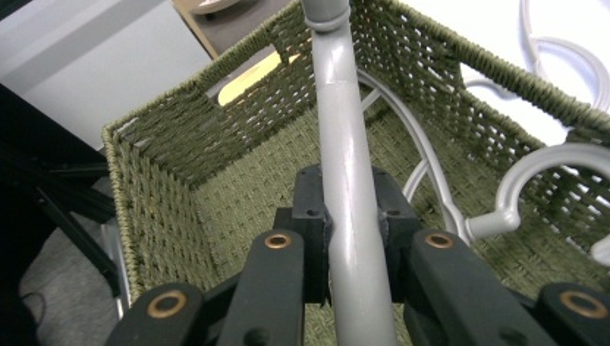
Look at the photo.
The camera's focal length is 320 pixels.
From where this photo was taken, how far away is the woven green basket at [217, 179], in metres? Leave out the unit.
0.354
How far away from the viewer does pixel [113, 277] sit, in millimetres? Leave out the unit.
1081
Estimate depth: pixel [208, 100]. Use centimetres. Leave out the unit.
30.5
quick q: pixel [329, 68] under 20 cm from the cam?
Yes.
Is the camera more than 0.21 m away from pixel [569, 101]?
No.
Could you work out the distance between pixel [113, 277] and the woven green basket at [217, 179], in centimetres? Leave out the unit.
98.0
